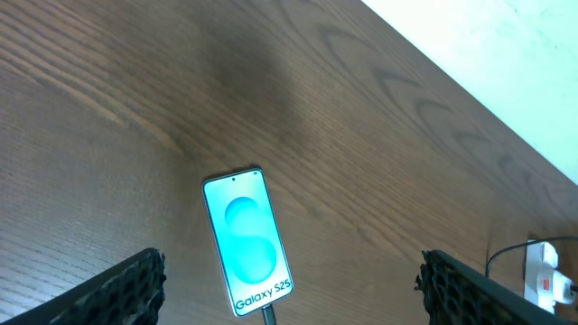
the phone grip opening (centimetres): 6.8
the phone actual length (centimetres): 14.6
